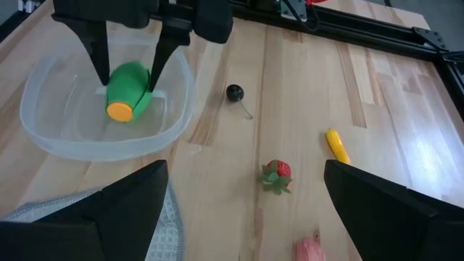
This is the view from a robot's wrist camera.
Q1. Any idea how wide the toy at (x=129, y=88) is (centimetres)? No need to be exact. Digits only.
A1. 5

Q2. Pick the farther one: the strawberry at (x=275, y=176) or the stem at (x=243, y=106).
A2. stem

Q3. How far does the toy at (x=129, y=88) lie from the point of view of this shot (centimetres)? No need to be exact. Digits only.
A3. 26

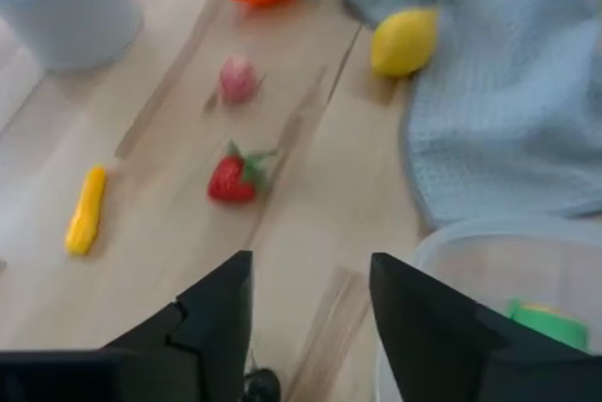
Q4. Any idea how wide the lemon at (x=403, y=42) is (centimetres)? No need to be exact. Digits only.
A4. 5

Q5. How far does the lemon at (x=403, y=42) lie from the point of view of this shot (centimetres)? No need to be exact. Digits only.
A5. 28

